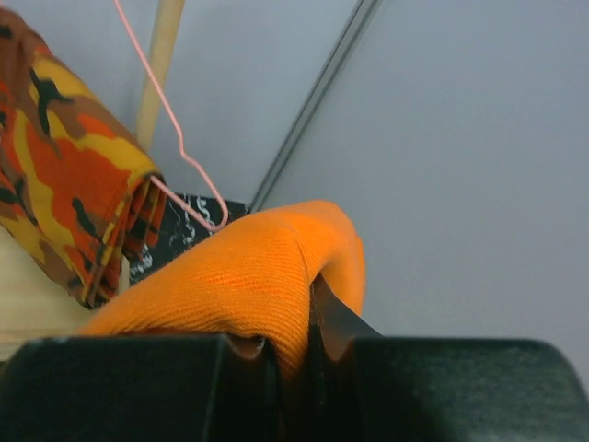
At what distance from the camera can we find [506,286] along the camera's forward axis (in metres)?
0.41

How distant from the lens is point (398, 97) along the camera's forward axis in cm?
56.8

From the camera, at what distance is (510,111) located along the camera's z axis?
0.42 meters

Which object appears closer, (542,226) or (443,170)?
(542,226)

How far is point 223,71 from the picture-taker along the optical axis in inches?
26.27

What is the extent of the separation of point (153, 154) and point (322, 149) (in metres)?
0.36

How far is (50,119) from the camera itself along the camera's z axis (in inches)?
14.86

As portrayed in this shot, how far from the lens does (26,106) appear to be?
1.267 ft

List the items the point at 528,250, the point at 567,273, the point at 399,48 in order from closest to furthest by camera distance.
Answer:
the point at 567,273 → the point at 528,250 → the point at 399,48

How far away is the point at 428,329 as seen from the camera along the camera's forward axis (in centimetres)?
48.4

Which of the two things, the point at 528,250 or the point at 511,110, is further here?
the point at 511,110

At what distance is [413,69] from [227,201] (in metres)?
0.54

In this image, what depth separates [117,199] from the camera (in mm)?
373

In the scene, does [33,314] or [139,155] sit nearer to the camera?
[139,155]

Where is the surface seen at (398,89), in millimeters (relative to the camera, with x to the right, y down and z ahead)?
(158, -214, 569)

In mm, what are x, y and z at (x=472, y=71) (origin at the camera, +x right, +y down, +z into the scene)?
(227, -200, 465)

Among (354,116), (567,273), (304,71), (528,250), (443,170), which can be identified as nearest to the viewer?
(567,273)

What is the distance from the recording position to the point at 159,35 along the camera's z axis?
33.0 centimetres

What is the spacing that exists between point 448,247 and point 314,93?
43.6 cm

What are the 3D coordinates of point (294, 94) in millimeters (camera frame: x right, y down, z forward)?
(-9, -270, 745)

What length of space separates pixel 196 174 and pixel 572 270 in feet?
2.36

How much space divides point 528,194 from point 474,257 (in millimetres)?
94

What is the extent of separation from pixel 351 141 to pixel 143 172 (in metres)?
0.40
